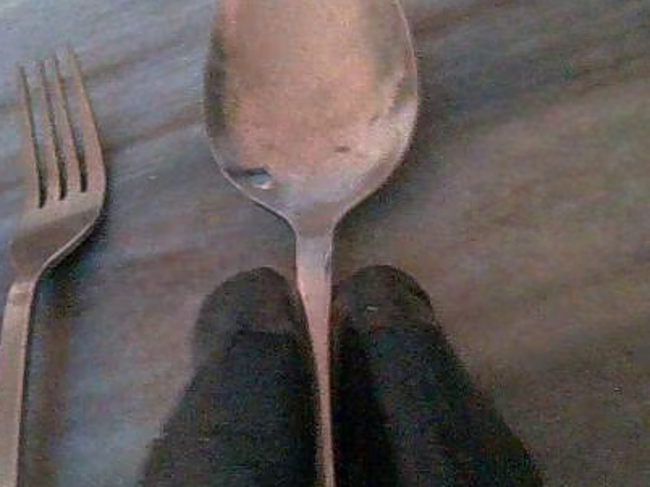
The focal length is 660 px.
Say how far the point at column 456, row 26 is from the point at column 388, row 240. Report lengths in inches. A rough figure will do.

Best guess: 2 inches.

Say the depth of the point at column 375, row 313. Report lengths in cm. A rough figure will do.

About 9 centimeters from the camera.

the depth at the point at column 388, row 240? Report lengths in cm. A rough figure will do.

Somewhere near 11 centimeters.

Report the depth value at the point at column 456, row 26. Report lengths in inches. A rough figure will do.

5 inches or so.

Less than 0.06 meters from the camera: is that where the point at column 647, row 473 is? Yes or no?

No.

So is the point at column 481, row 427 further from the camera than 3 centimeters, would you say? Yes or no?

Yes.

